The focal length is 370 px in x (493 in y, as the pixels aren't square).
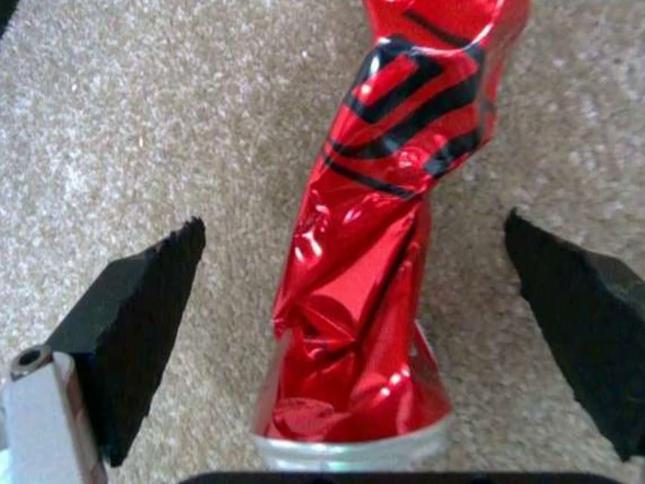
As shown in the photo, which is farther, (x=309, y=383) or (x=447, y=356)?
(x=447, y=356)

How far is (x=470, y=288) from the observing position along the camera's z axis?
122mm

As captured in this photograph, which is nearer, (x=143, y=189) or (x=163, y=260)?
(x=163, y=260)

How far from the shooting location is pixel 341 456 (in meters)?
0.084

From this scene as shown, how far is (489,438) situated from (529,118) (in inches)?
3.08

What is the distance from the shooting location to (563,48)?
117 mm

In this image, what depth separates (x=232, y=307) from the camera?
155 mm

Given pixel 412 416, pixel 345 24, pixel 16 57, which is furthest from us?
pixel 16 57

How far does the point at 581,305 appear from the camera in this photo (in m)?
0.088

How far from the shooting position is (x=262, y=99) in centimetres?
15.7

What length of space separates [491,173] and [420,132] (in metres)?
0.044

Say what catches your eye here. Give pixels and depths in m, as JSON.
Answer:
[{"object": "beige carpet", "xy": [115, 112], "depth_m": 0.190}, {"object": "can", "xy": [387, 209], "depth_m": 0.096}]

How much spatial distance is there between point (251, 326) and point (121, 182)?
92 mm

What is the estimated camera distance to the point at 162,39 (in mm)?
181

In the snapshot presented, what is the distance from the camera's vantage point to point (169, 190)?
0.172 metres

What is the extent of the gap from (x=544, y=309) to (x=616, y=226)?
1.25 inches

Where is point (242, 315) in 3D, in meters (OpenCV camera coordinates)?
(-0.033, 0.023, 0.153)

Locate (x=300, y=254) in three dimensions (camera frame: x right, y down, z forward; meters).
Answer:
(-0.006, 0.003, 0.103)
